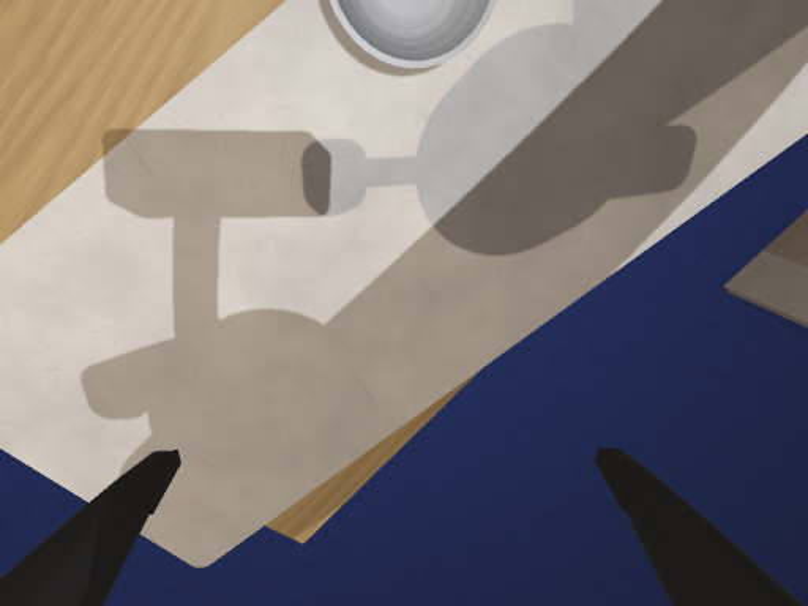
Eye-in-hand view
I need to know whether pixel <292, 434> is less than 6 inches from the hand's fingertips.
No
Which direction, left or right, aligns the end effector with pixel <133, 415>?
Left, I think.
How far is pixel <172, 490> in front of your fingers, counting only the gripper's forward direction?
Looks like 13.0 centimetres.
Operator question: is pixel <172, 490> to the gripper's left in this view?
Yes
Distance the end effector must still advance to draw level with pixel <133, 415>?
Close to 13.1 centimetres.
